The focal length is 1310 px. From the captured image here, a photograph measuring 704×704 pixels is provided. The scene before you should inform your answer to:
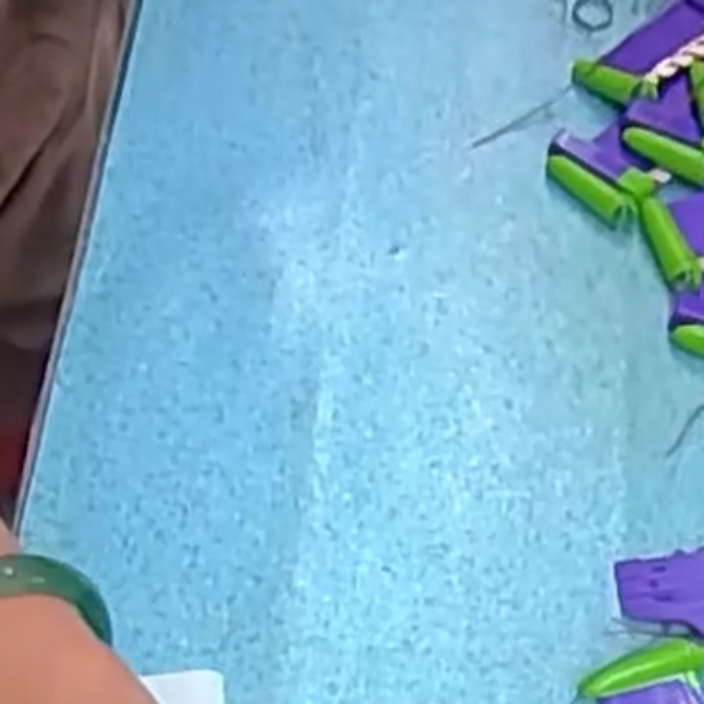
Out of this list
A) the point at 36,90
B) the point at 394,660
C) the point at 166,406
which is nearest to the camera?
the point at 394,660

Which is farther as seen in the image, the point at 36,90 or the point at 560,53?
the point at 36,90

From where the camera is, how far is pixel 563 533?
1.481ft

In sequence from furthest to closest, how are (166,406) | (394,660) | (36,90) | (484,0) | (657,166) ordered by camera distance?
(36,90), (484,0), (657,166), (166,406), (394,660)

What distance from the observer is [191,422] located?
47.7 cm

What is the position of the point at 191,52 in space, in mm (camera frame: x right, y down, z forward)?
(-69, -129, 588)

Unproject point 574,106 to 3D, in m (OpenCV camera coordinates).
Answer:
(0.093, -0.102, 0.559)

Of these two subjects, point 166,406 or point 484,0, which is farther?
point 484,0

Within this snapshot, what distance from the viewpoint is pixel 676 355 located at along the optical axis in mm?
491

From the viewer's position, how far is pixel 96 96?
2.495 feet

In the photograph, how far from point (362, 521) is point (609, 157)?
0.187 meters

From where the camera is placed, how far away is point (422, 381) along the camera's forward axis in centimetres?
48.7

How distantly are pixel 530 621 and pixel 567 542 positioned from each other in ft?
0.109

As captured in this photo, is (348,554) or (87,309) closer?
(348,554)

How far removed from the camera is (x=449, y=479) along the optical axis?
0.464 meters

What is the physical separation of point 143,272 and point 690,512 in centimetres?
22.5

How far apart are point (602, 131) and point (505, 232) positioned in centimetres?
6.3

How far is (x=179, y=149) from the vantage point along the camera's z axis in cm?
55.3

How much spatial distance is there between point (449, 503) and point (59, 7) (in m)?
0.444

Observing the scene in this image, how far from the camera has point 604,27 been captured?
58.9 centimetres

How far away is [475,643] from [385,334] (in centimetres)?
12.7

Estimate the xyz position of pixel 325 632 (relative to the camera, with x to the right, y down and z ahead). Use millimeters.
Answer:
(-9, 94, 432)

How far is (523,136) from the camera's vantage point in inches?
21.71
